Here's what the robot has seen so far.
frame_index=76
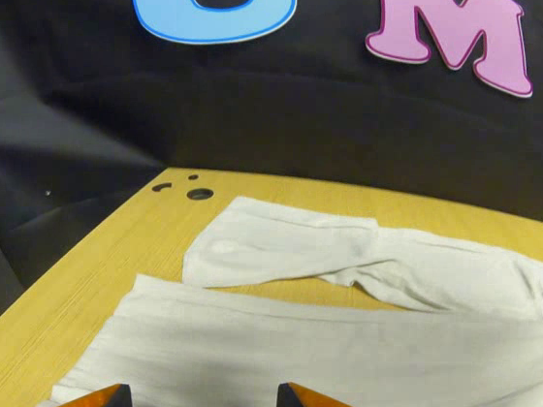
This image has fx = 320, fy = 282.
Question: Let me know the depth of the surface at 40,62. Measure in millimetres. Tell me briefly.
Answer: About 512 mm from the camera.

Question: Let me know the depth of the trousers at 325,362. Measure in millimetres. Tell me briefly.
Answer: The depth is 275 mm.

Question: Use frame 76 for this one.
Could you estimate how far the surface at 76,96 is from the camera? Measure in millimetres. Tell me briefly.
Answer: The camera is 586 mm from the surface at 76,96.

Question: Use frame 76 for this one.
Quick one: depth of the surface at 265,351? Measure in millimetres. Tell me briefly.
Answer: Maybe 286 mm.

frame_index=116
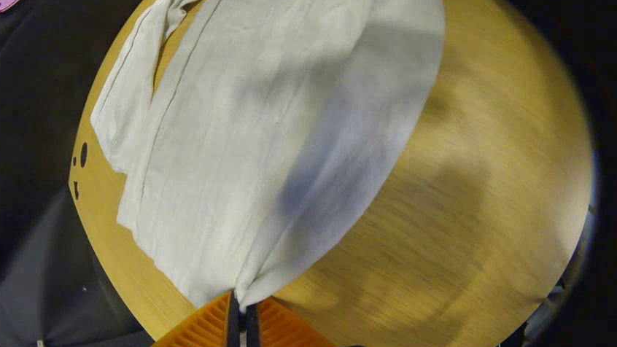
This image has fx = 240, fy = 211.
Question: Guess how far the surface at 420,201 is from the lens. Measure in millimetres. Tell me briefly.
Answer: The surface at 420,201 sits about 98 mm away.

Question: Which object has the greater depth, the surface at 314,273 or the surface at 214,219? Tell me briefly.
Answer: I think the surface at 214,219.

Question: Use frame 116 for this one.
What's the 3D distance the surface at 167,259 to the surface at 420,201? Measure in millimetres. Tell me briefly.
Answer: Somewhere around 191 mm.

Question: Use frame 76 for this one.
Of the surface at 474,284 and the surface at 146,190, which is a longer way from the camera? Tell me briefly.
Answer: My answer is the surface at 146,190.

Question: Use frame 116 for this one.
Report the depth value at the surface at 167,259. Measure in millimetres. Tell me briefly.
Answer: 157 mm or so.

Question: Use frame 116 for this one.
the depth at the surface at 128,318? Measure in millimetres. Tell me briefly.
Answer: Roughly 373 mm.

